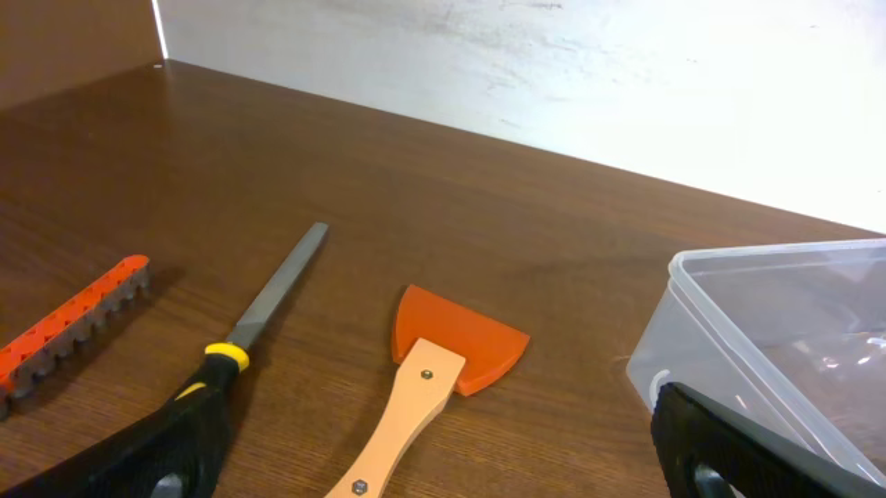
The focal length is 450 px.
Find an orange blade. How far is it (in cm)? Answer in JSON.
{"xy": [435, 320], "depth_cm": 32.1}
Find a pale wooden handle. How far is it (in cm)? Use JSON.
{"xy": [432, 365], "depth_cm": 28.0}
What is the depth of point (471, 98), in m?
0.581
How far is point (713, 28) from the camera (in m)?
0.476
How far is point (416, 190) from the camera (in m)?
0.475
